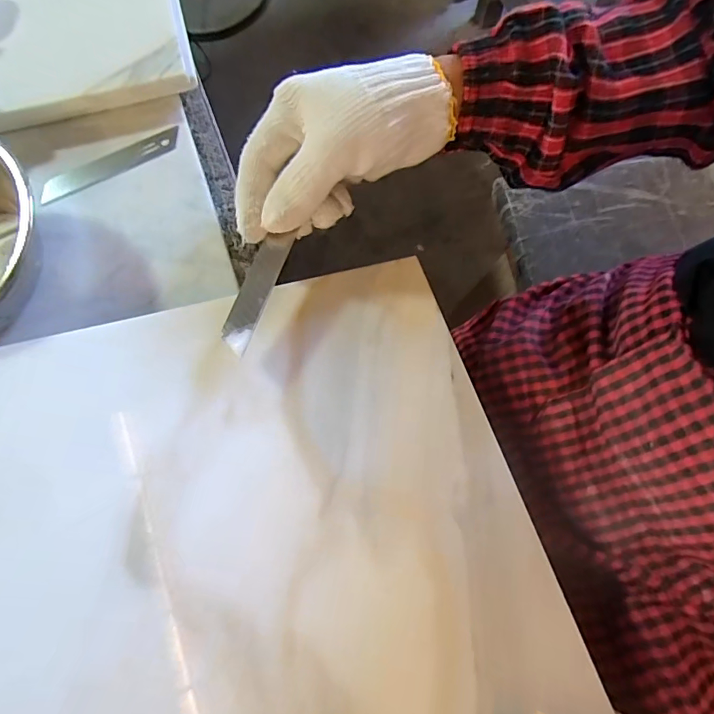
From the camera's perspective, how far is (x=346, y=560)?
0.795 feet

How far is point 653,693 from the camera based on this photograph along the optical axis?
0.976 ft

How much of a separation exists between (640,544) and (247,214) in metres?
0.352

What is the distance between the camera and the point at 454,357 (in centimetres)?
29.6

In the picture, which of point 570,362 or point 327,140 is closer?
point 327,140

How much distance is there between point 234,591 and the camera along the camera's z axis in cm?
22.5

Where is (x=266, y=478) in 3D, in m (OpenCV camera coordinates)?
(-0.049, 0.066, 0.248)

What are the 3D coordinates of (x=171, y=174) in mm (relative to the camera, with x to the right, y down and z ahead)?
(-129, -126, 314)

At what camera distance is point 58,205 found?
12.07 inches

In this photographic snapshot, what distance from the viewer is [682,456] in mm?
277

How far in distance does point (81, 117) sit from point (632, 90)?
358 mm

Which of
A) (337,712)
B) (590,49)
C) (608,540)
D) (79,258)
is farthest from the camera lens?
(608,540)

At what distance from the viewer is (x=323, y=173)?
25.6 centimetres

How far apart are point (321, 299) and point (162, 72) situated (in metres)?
0.194

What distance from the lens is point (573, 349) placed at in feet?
1.191

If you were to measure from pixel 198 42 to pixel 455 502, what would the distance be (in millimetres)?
1579

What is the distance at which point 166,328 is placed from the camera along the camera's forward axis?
0.876 ft

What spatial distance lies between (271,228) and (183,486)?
15.3cm

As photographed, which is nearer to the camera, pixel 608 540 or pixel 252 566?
pixel 252 566

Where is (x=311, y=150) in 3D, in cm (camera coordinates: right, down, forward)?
(-2.5, -11.5, 25.3)

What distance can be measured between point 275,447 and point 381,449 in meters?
0.061

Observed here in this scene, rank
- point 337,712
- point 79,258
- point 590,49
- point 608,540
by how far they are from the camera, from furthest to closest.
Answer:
1. point 608,540
2. point 79,258
3. point 590,49
4. point 337,712
